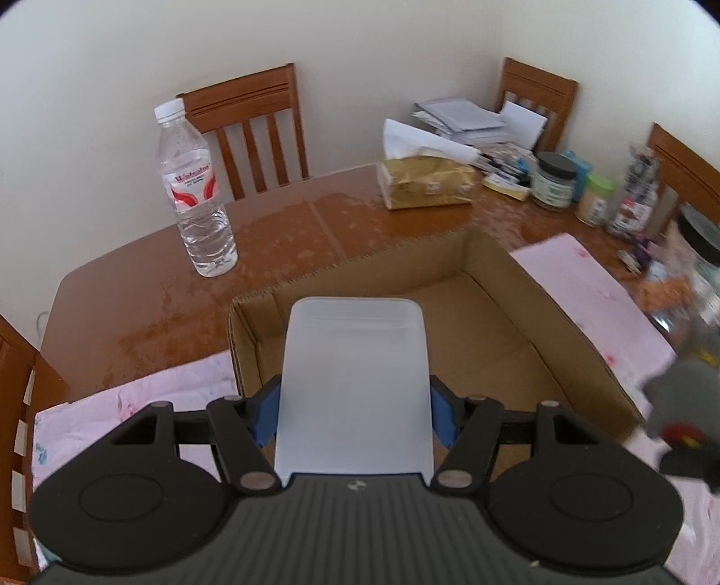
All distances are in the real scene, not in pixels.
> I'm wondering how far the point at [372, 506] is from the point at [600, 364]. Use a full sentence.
The distance of the point at [600, 364] from the point at [372, 506] is about 233 millimeters.
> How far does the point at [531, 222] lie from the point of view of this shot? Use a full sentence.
The point at [531, 222] lies at roughly 443 millimeters from the camera.
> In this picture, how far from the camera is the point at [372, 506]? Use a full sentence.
The depth at the point at [372, 506] is 52 millimeters.
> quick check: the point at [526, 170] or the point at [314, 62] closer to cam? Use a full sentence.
Between the point at [526, 170] and the point at [314, 62], the lens is nearest to the point at [526, 170].
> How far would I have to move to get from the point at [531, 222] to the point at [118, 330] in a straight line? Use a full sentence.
The segment joining the point at [531, 222] and the point at [118, 330] has a length of 593 millimeters.
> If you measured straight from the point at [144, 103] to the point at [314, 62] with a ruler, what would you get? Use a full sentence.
The direct distance between the point at [144, 103] and the point at [314, 62] works out to 571 millimeters.
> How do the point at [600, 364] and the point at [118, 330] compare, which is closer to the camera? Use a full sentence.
Between the point at [600, 364] and the point at [118, 330], the one that comes first in depth is the point at [600, 364].
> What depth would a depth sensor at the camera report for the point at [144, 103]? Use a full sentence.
In this image, the depth of the point at [144, 103] is roughly 752 millimeters.
